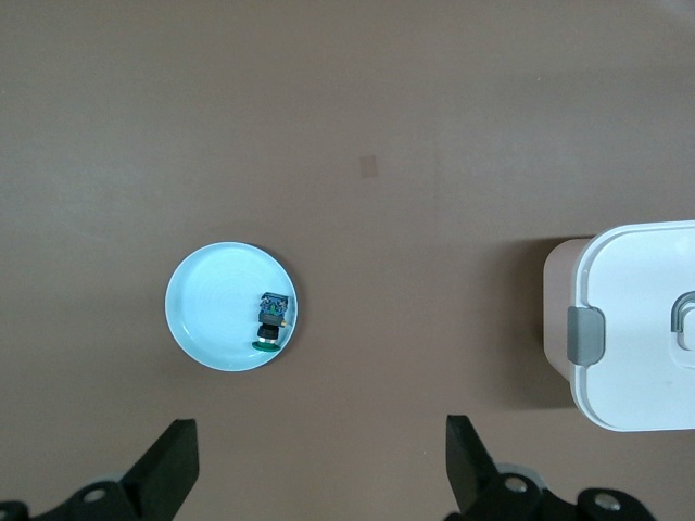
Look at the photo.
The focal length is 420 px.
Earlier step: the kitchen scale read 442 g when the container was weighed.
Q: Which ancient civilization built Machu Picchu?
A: The Inca
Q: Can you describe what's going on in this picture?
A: A plain brownish surface is seen from above, with a small toy-like figure resting on a round dish to the left. A white container with rounded corners sits at the right edge. Two dark gripper fingers reach in from the bottom.
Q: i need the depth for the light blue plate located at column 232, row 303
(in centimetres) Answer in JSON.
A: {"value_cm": 60.4}
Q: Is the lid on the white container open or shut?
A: Shut
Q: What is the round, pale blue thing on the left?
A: A plate
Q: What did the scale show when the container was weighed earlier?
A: 442 g
